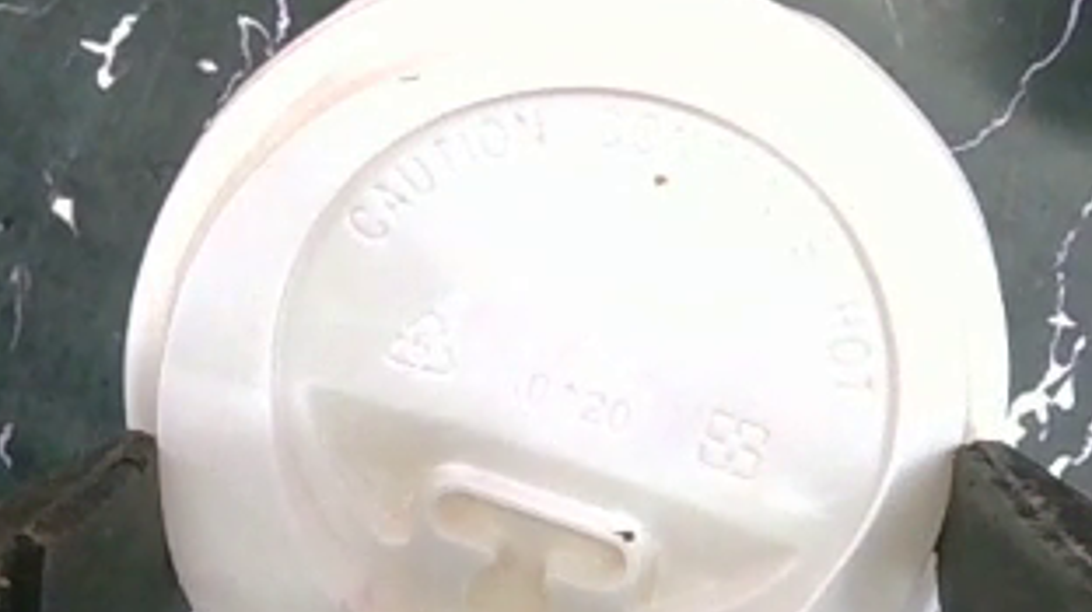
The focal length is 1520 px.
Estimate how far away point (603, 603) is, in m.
0.145
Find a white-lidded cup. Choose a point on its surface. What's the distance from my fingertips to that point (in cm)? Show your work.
Where the fingertips would meet: at (552, 472), depth ≈ 14.9 cm
White-lidded cup: at (565, 312), depth ≈ 13.8 cm
Ahead = object depth - fingertip depth = 13.8 - 14.9 = -1.1 cm
Right of the fingertips ≈ 0.2 cm
Down from the fingertips ≈ -1.6 cm
Total distance = √(ahead² + right² + down²) = √((-1.1)² + 0.2² + (-1.6)²) = 2.0 cm
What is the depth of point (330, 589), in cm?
14.3
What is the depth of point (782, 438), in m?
0.141
